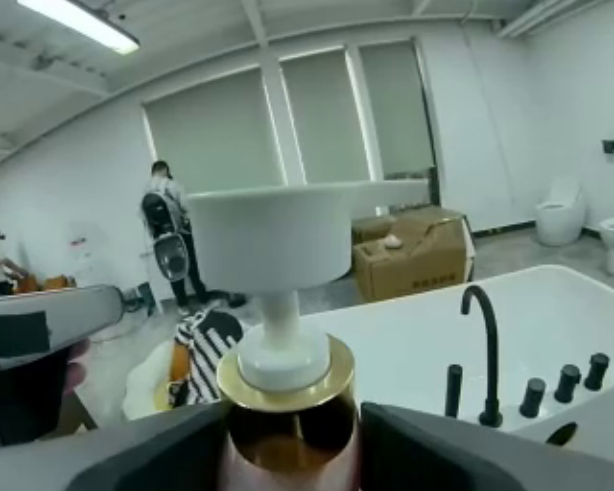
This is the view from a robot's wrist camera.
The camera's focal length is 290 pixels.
Along the viewing direction, how far away is the surface at (x=432, y=371)? No need to be exact. Write numbers in words.
Answer: three feet
Now find how far the surface at (x=432, y=371) is from the surface at (x=269, y=0). No need to be exact. Write numbers in words.
Answer: ten feet
Quick one: depth of the surface at (x=131, y=20)? No need to be exact. Write numbers in words.
Answer: six feet
Give an estimate of the distance between the surface at (x=561, y=244) and the surface at (x=482, y=200). No need to be exact. Write numbers in words.
Answer: three feet
I need to know: is the surface at (x=482, y=200) over 22 feet from the camera? Return a boolean.
Answer: false
Give me the depth of the surface at (x=269, y=0). No need to be exact. Write numbers in words.
Answer: seven feet
